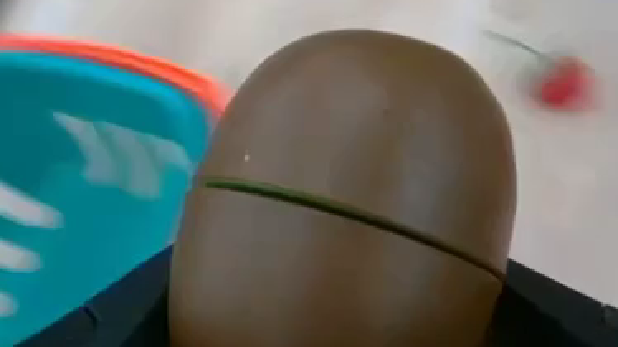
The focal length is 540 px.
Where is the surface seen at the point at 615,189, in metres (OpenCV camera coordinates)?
(0.141, 0.007, 0.252)

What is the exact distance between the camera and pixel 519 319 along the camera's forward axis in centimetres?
8.1

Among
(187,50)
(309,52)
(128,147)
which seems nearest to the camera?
(309,52)

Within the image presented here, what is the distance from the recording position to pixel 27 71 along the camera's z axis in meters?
0.221

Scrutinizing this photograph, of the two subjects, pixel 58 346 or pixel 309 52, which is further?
pixel 309 52

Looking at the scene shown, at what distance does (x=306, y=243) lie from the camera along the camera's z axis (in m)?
0.072

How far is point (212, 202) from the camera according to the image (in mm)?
78

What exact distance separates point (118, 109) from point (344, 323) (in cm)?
18.3

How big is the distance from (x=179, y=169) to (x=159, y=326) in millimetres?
196

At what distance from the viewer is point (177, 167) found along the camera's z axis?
0.864 feet

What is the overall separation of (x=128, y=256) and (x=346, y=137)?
0.230 metres

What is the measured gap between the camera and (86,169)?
28.8 centimetres

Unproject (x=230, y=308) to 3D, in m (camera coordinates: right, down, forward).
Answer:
(-0.011, 0.018, 0.072)

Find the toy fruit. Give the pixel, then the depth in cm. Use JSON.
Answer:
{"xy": [346, 243], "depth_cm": 7.1}

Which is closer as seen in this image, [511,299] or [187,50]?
[511,299]

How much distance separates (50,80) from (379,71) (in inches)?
7.47

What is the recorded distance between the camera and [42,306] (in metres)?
0.272

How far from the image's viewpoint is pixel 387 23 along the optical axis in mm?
306
